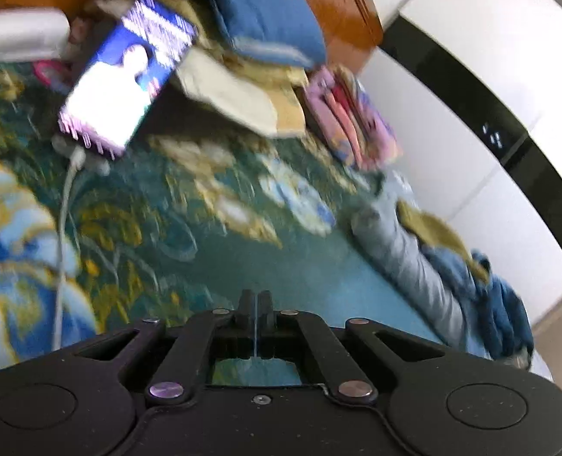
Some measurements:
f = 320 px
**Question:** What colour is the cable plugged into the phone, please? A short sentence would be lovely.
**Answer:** The cable is white.

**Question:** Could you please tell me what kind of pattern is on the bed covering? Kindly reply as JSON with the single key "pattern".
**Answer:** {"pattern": "floral"}

**Question:** I need to know which of the floral bedspread located at (181, 206) and point (442, 290) is farther from the camera.
**Answer:** Point (442, 290)

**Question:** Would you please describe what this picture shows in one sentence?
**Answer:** A black gripper is in the foreground over a bed with a green and blue floral cover, with a lit phone on a charging cable at the upper left and folded or bundled fabrics towards the back and right.

